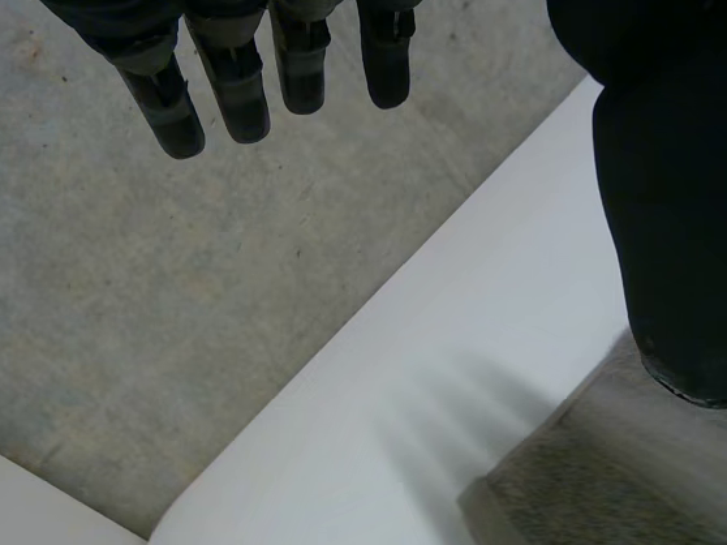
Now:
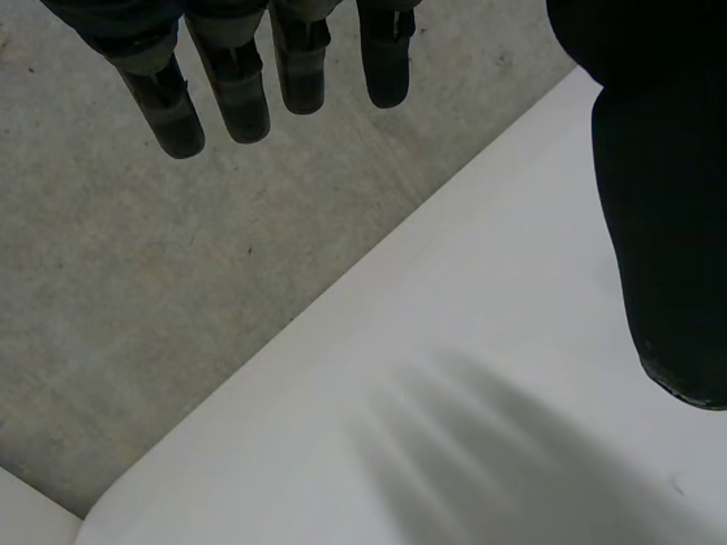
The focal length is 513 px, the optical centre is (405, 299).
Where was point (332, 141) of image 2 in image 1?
[378, 131]
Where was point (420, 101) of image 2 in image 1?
[466, 81]
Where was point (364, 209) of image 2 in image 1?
[413, 201]
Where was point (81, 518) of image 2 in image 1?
[145, 539]
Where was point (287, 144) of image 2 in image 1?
[331, 137]
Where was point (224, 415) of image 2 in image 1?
[286, 428]
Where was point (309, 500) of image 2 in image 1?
[407, 530]
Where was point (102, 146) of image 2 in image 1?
[141, 154]
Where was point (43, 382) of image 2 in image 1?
[98, 403]
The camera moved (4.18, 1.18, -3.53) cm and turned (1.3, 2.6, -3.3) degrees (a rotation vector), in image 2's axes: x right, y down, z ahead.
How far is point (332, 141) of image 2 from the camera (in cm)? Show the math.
Same point in image 1: (378, 131)
Lens distortion: small
Without the rotation = (378, 131) rotated by (-1.3, -2.6, 3.3) degrees = (364, 141)
Disparity in x = 364 − 332 = 32 px
Pixels from centre = 364 − 405 = -41 px
Depth = (focal length × move right − pixels from centre × move ahead) ÷ disparity = (513 × 4.18 − (-41) × (-3.53)) ÷ 32 = (2144.34 − 144.73) ÷ 32 = 1999.61 ÷ 32 = 62.5 cm
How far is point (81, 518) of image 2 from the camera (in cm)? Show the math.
Same point in image 1: (145, 539)
Lens distortion: small
Without the rotation = (145, 539) rotated by (-1.3, -2.6, 3.3) degrees = (98, 543)
Disparity in y = 543 − 518 = 25 px
Pixels from centre = 543 − 299 = 244 px
Depth = (focal length × move down − pixels from centre × move ahead) ÷ disparity = (513 × 1.18 − 244 × (-3.53)) ÷ 25 = (605.34 − (-861.32)) ÷ 25 = 1466.66 ÷ 25 = 58.7 cm
